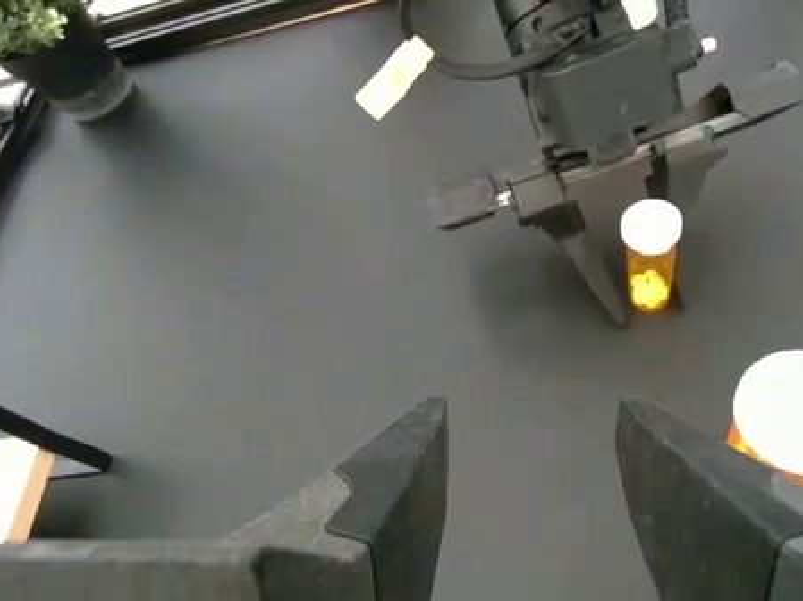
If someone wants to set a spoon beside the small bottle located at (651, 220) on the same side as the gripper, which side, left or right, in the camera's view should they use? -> left
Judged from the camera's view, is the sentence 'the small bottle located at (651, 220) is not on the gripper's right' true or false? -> false
